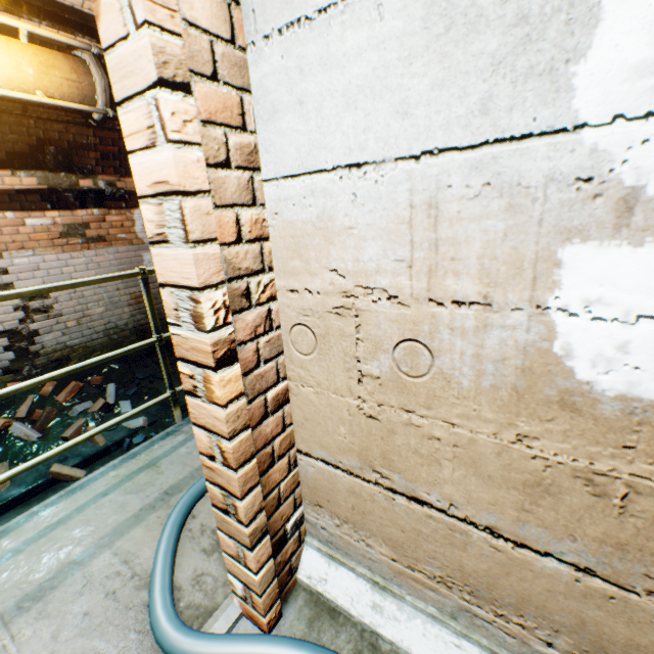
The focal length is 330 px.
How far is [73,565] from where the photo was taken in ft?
5.14

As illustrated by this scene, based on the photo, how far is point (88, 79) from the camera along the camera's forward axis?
2.92m

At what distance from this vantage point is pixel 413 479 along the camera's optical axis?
1.02 meters

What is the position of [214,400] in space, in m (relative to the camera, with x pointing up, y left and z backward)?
(-0.21, 0.32, -0.93)

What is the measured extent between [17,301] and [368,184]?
17.0ft

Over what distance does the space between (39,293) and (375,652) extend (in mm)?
2329

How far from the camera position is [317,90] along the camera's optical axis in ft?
2.66

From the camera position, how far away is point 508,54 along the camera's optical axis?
60 centimetres

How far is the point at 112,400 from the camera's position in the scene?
14.8ft

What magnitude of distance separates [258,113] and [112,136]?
4.96m

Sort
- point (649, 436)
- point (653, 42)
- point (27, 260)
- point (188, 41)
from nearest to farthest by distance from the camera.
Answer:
point (653, 42), point (649, 436), point (188, 41), point (27, 260)

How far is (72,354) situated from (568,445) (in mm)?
5767

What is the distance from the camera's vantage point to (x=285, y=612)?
1.31 m

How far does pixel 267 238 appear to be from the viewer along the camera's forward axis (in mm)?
1028

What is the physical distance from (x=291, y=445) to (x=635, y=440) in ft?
3.27

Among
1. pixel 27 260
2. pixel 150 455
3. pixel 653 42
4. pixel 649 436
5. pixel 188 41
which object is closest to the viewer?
pixel 653 42

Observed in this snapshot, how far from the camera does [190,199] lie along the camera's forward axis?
0.77 m

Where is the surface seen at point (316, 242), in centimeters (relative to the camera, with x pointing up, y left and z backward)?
(24, 3, -95)

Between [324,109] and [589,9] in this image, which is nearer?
[589,9]

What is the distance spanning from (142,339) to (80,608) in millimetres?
4723

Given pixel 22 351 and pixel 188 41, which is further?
pixel 22 351

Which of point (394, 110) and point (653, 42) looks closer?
point (653, 42)

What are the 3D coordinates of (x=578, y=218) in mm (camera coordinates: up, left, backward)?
(203, -470, -610)
